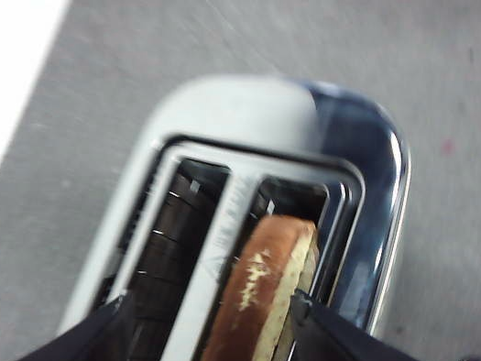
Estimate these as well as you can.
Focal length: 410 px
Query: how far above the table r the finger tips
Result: about 9.8 inches
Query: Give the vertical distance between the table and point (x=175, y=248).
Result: about 5.6 inches
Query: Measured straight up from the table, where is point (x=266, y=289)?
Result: about 8.8 inches
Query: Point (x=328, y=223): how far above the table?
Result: about 7.0 inches
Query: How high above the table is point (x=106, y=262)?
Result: about 7.0 inches
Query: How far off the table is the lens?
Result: about 14.7 inches
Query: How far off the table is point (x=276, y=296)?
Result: about 8.7 inches
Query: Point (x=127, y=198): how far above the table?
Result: about 7.0 inches
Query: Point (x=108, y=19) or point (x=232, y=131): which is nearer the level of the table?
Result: point (x=108, y=19)
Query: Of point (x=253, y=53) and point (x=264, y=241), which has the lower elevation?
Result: point (x=253, y=53)
